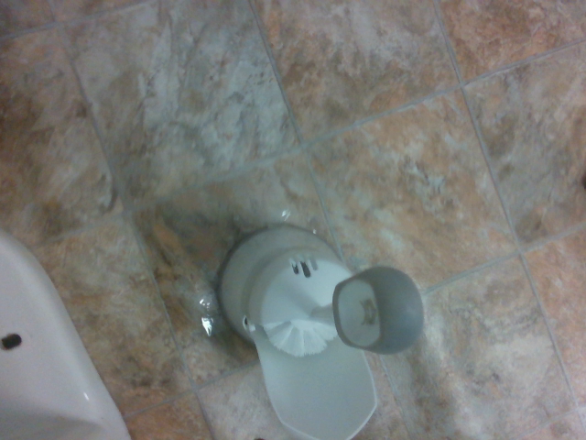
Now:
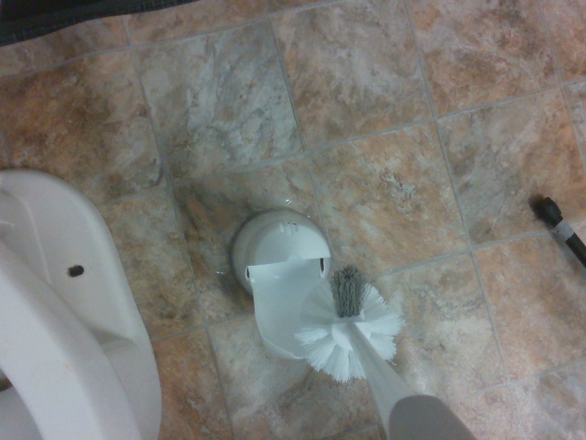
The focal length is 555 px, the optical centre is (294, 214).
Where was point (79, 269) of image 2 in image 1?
[15, 338]
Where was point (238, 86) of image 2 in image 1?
[206, 64]
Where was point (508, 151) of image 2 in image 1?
[553, 119]
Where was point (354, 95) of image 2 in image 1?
[358, 64]
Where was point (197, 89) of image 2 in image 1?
[152, 73]
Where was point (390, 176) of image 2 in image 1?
[412, 166]
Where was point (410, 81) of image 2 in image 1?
[427, 39]
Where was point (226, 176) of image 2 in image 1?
[201, 189]
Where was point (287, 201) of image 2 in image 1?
[285, 214]
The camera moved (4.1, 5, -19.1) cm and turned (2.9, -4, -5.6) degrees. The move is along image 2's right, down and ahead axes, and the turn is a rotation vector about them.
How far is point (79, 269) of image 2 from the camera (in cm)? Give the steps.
Match in image 1: (15, 338)
Lens distortion: small
Without the rotation = (15, 338) rotated by (-2.9, 4, 5.6) degrees = (47, 338)
Disparity in y = 338 - 269 = 69 px
Pixels from centre = 338 - 214 = 124 px
Depth = (focal length · move down - pixels from centre · move ahead) / disparity = (555 · 5 - 124 · (-19.1)) / 69 = (2775 - (-2368.4)) / 69 = 5143.4 / 69 = 74.5 cm
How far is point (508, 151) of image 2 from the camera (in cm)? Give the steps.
Match in image 1: (553, 119)
Lens distortion: small
Without the rotation = (553, 119) rotated by (-2.9, 4, 5.6) degrees = (607, 173)
Disparity in x = 607 - 508 = 99 px
Pixels from centre = 607 - 294 = 313 px
Depth = (focal length · move right - pixels from centre · move ahead) / disparity = (555 · 4.1 - 313 · (-19.1)) / 99 = (2275.5 - (-5978.3)) / 99 = 8253.8 / 99 = 83.4 cm
